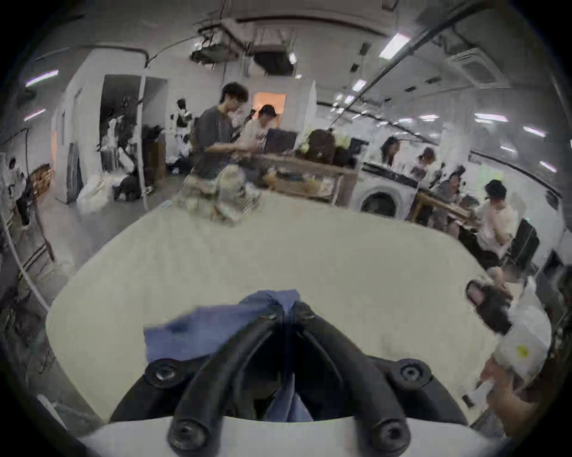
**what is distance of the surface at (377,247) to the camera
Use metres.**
Around 0.630 m

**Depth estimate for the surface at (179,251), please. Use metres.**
Around 0.434 m

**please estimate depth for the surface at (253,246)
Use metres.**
Around 0.521 m

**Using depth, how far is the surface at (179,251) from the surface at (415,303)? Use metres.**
Around 0.728 m

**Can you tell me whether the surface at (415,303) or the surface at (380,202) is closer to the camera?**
The surface at (415,303)

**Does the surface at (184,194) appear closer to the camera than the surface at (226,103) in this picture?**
Yep

